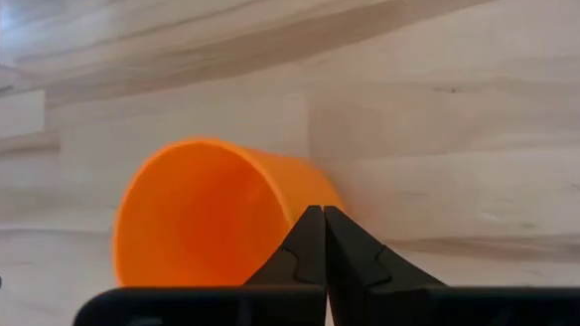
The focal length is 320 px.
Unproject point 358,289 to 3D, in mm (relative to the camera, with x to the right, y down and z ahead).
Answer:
(14, 26, 66)

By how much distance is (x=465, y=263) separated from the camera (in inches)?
6.56

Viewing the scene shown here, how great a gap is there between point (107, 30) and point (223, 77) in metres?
0.137

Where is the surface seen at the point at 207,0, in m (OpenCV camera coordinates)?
(-0.063, -0.123, 0.246)

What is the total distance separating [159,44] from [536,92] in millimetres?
259

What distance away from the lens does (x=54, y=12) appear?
0.321 metres

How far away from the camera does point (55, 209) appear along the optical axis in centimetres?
30.1

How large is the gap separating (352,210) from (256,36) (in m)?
0.135

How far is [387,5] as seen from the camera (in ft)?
0.628

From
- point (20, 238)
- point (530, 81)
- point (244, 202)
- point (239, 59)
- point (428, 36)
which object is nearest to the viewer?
point (530, 81)

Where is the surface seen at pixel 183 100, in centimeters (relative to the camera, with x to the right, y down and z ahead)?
(-8.1, -4.7, 24.9)

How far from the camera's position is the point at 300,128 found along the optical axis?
0.685 ft

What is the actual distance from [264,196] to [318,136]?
0.169 ft

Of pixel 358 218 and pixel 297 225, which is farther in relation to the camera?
pixel 358 218

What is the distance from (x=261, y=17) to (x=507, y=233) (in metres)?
0.199

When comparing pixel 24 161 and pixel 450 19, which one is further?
pixel 24 161

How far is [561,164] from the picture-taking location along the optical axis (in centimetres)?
15.3

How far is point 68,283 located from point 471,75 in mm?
351

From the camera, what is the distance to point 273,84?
218 mm

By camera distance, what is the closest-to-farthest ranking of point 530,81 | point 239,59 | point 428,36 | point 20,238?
point 530,81 < point 428,36 < point 239,59 < point 20,238

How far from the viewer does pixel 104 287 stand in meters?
0.270

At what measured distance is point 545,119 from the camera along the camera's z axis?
15.7cm

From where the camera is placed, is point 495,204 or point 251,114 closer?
point 495,204
